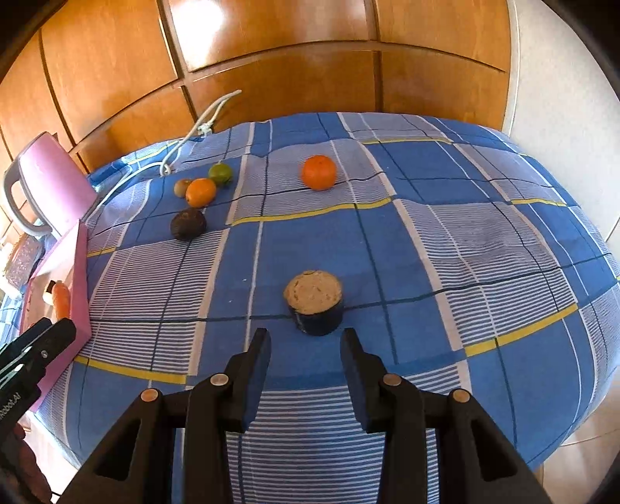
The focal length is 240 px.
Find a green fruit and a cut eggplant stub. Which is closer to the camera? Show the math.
Green fruit: at (220, 172), depth ≈ 26.9 cm
Cut eggplant stub: at (313, 294), depth ≈ 13.8 cm
Comparison: 13.8 < 26.9
Closer: cut eggplant stub
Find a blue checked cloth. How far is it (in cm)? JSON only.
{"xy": [479, 280], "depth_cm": 14.7}
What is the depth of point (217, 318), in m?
0.164
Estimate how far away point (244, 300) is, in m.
0.171
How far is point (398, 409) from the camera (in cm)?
6.1
